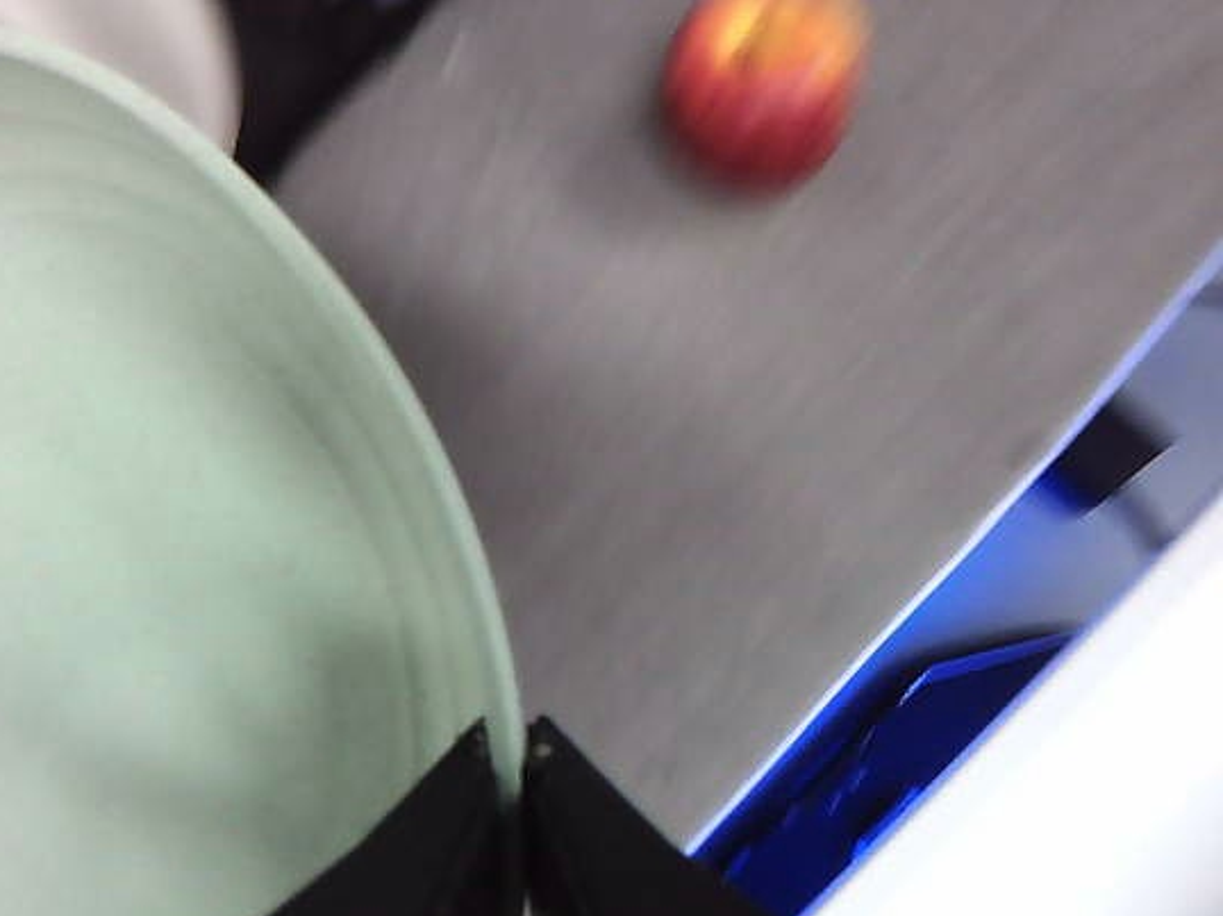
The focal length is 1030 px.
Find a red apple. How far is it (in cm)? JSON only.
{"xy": [762, 85], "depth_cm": 39.2}
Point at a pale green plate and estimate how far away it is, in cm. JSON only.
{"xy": [64, 521], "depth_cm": 17.6}
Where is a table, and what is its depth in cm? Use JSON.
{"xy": [678, 451], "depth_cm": 41.4}
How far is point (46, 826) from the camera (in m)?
0.188
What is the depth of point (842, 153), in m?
0.440
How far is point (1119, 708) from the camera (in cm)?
36.6
